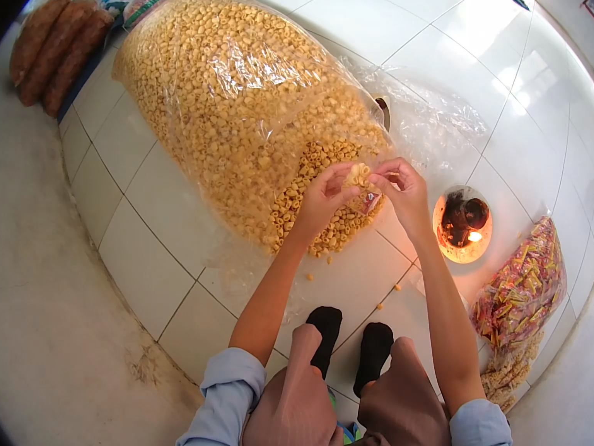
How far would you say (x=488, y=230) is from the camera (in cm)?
48.1

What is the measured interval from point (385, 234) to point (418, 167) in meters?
0.175

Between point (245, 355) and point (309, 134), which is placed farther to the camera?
point (309, 134)

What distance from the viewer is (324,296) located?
21.72 inches

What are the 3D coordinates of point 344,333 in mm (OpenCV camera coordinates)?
(117, 276, 542)

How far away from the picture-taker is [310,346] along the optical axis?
300 millimetres

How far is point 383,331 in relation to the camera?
51.5 centimetres

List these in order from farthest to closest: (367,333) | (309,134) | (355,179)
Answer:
(367,333) > (309,134) > (355,179)

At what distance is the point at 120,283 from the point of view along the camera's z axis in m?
0.655

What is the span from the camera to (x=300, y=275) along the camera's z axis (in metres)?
0.548

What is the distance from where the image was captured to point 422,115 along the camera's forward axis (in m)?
0.483

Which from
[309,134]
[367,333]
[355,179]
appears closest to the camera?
[355,179]

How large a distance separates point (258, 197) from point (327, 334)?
35.0cm

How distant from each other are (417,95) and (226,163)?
0.551 metres

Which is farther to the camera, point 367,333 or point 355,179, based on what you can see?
point 367,333

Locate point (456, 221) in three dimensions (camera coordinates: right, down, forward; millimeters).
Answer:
(386, -8, 483)

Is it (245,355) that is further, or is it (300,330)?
(300,330)

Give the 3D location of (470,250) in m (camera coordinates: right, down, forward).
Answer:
(0.448, 0.067, 0.491)

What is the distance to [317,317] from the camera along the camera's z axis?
1.736 feet

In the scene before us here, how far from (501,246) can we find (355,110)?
573 mm

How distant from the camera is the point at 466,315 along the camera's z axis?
0.235m

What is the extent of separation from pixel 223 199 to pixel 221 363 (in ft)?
1.067

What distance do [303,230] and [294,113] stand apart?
10.18 inches
